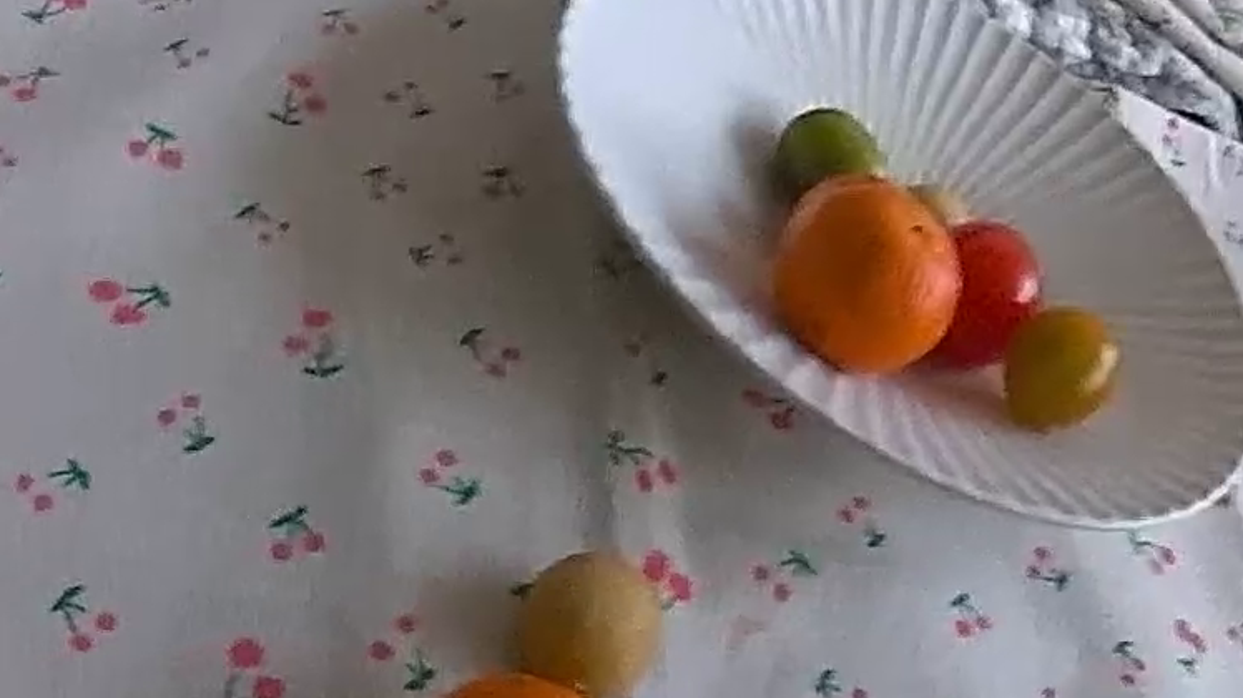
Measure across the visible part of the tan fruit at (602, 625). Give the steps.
Physical span ≈ 2.8 cm
Edges: (520, 592), (659, 649)
Span in the image = √((659 - 520)² + (649 - 592)²) = 150 px
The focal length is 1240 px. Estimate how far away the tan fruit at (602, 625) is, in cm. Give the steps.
Distance = focal length × physical span / span in the image = 1240 × 2.8 / 150 = 23.1 cm
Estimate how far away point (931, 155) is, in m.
0.357
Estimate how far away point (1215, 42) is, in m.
0.439
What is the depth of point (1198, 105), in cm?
41.0
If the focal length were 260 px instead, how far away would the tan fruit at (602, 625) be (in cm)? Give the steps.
Distance = focal length × physical span / span in the image = 260 × 2.8 / 150 = 4.9 cm
